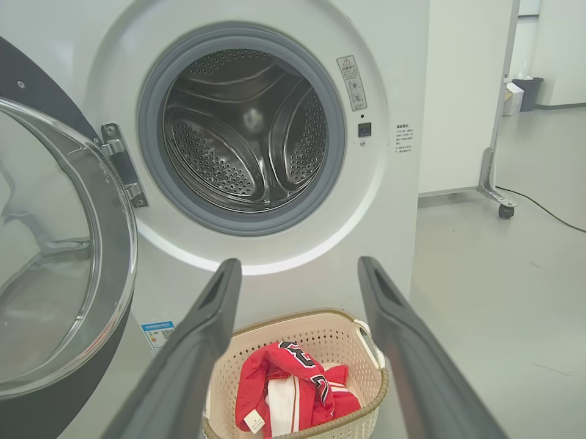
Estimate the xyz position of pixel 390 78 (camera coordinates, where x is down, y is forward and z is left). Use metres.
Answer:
(-0.222, 0.475, -0.155)

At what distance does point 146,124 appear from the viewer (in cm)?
46.5

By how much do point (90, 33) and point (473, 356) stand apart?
0.96 metres

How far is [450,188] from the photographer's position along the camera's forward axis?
1.28 meters

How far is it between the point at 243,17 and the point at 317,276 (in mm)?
457

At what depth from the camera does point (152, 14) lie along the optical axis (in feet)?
1.34

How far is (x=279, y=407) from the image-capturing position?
48.3cm

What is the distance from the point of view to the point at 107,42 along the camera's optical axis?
407 millimetres

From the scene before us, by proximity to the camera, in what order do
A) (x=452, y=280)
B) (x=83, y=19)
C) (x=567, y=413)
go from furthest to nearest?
(x=452, y=280) → (x=567, y=413) → (x=83, y=19)

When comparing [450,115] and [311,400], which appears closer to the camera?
[311,400]

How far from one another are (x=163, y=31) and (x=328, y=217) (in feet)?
1.28

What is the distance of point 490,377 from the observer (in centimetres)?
63.8

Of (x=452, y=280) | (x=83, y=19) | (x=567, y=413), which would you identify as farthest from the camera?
(x=452, y=280)

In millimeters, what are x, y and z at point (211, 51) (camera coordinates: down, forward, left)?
(-240, 433, 115)

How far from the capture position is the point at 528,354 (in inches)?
27.18

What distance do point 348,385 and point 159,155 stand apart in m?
0.55

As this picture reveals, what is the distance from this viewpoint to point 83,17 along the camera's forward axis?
0.39 meters

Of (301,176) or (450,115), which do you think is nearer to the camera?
(301,176)

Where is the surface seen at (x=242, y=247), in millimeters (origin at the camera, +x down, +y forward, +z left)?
(57, 595, 99)

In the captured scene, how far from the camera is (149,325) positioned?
63.1cm

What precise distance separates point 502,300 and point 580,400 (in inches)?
12.93

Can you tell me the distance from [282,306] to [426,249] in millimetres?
731
